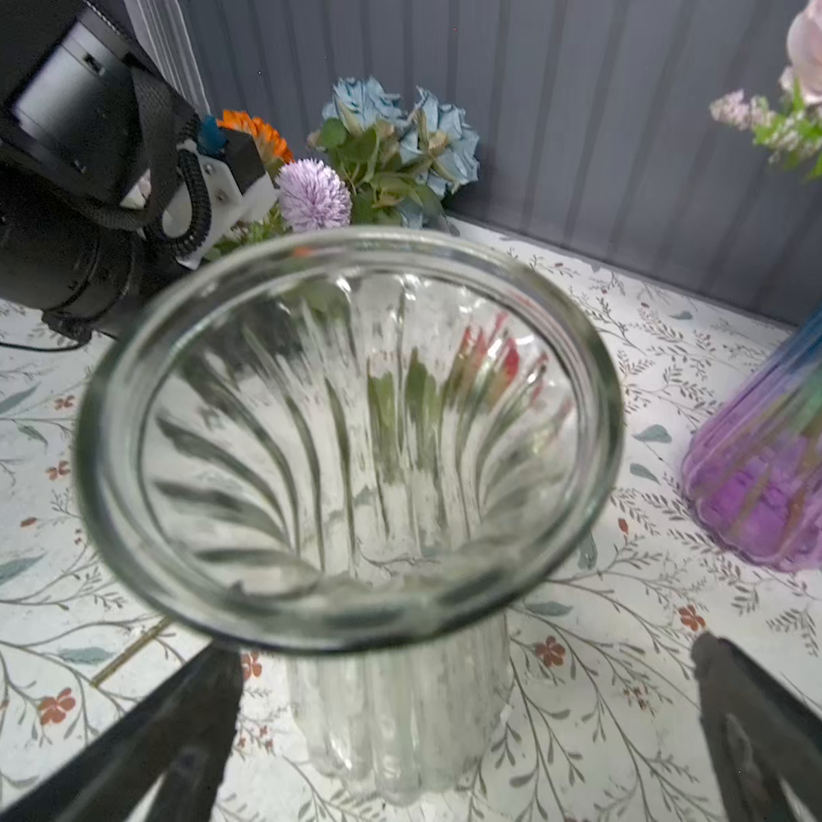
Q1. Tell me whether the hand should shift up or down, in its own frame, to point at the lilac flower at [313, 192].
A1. Up

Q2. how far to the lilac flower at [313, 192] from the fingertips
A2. Approx. 14.2 inches

